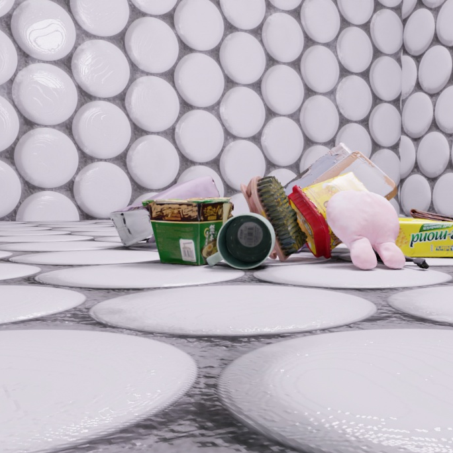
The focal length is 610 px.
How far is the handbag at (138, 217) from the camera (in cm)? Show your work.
Opposite edges: (117, 232), (216, 187)
True span across the line of sight ≈ 23.9 cm
Apparent span = √((216 − 117)² + (232 − 187)²) = 109 px
Distance from the camera = focal length × true span / apparent span = 610 × 23.9 / 109 = 133.8 cm
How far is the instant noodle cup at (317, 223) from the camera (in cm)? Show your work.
Opposite edges: (297, 185), (326, 258)
True span across the line of sight ≈ 13.7 cm
Apparent span = √((326 − 297)² + (258 − 185)²) = 79 px
Distance from the camera = focal length × true span / apparent span = 610 × 13.7 / 79 = 105.8 cm
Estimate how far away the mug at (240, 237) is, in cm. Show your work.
Opposite edges: (216, 240), (275, 240)
True span across the line of sight ≈ 9.1 cm
Apparent span = 275 − 216 = 59 px
Distance from the camera = focal length × true span / apparent span = 610 × 9.1 / 59 = 94.1 cm
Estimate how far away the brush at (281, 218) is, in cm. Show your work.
Opposite edges: (257, 177), (292, 254)
True span across the line of sight ≈ 14.2 cm
Apparent span = √((292 − 257)² + (254 − 177)²) = 85 px
Distance from the camera = focal length × true span / apparent span = 610 × 14.2 / 85 = 101.9 cm
